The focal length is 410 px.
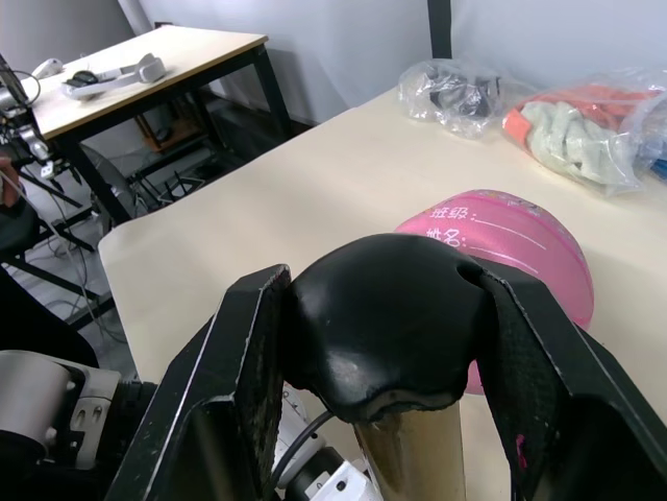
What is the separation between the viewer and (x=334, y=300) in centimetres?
7.9

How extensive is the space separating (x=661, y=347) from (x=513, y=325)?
391mm

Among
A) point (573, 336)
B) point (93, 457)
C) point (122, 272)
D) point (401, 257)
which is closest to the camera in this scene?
point (573, 336)

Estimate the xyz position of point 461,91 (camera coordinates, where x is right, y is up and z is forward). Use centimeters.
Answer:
(21.6, 26.0, 68.3)

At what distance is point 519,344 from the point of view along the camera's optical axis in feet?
0.229

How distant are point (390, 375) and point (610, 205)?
54.7 centimetres

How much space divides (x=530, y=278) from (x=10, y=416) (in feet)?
1.009

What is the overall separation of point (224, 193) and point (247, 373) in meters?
0.724

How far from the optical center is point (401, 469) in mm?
100

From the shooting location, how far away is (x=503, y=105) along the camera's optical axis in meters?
0.670

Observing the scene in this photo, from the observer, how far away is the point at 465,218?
31.0cm

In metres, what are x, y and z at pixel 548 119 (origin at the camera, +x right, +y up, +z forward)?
(0.300, 0.175, 0.559)

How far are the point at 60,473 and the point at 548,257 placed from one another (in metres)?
0.351

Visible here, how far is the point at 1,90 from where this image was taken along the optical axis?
1.327 metres

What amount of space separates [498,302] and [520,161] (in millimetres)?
595

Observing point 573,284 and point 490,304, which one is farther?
point 573,284

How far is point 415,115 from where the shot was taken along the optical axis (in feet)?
2.514

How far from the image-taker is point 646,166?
476 millimetres

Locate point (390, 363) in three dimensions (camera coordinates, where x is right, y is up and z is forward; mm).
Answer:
(10, -20, 69)

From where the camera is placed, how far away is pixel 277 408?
0.271 feet

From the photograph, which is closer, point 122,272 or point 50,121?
point 122,272

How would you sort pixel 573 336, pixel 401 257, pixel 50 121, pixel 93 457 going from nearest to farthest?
pixel 573 336, pixel 401 257, pixel 93 457, pixel 50 121

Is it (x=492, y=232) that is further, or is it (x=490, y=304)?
(x=492, y=232)
